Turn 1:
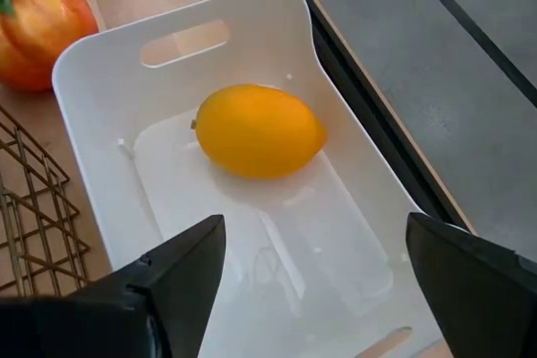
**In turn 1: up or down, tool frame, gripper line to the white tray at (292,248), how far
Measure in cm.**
down by 5.8 cm

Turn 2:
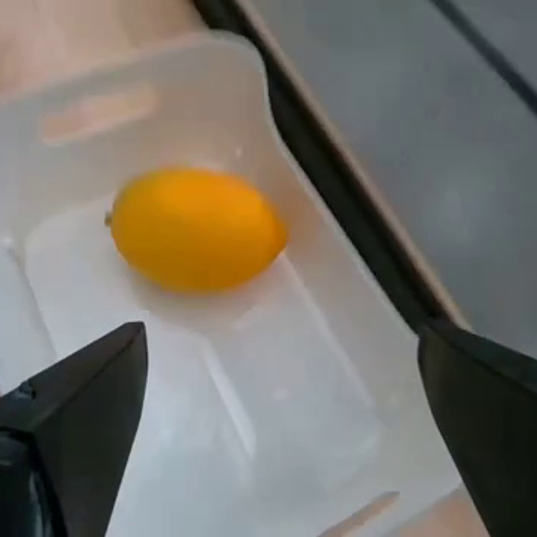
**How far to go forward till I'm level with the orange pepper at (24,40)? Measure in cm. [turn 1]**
12.0 cm

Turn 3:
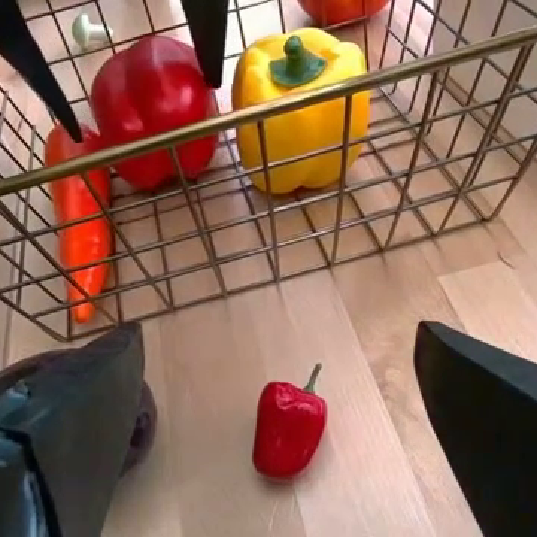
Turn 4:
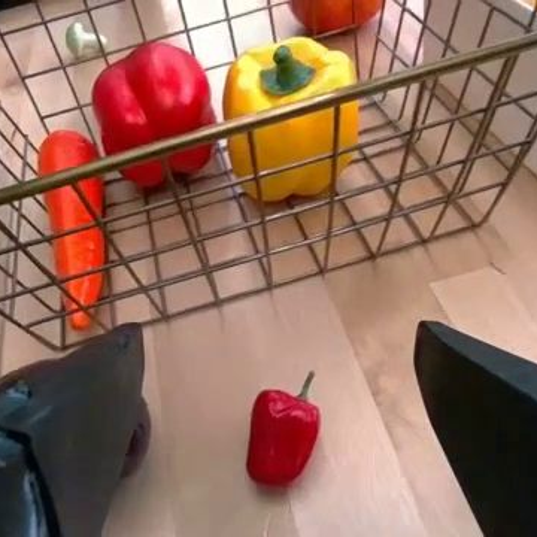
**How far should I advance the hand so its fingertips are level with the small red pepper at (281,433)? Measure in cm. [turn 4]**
5.4 cm

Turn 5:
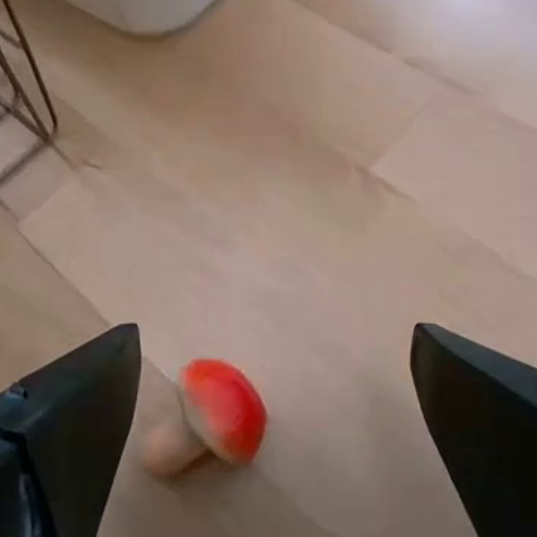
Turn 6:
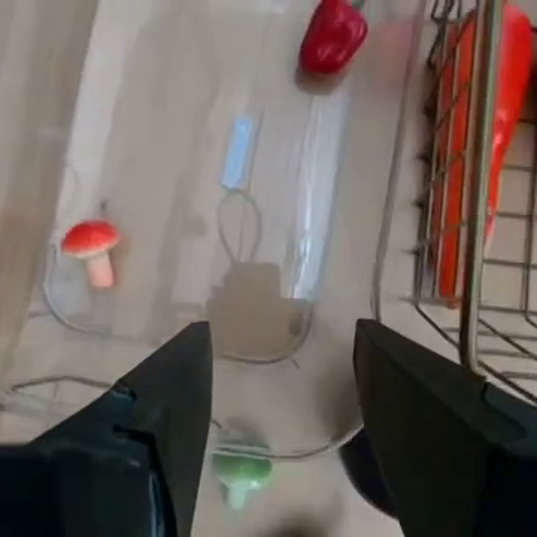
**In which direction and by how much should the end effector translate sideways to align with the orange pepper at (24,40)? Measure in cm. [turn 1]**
left by 17.0 cm

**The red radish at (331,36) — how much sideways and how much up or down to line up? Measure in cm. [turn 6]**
right by 3.7 cm; up by 7.9 cm

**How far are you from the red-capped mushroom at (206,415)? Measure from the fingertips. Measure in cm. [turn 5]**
2.6 cm

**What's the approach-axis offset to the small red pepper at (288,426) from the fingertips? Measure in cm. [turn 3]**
5.5 cm

